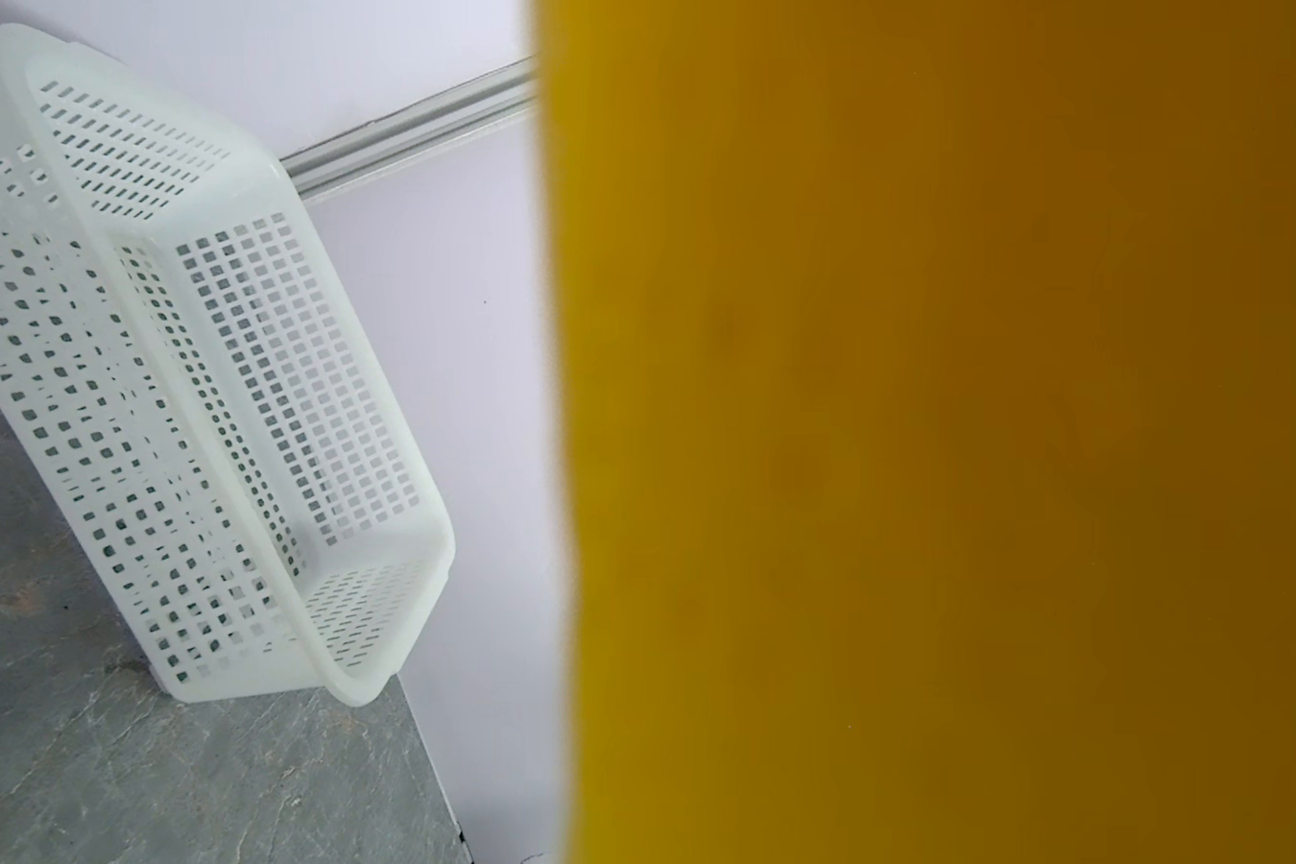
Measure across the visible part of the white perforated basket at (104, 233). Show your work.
Physical size: about 24.3 cm
Opposite edges: (30, 455), (334, 273)
Size in the image = sqrt((334 - 30)^2 + (455 - 273)^2) = 354 px
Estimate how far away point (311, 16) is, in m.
0.518
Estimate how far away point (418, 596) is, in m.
0.466
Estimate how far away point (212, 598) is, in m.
0.335
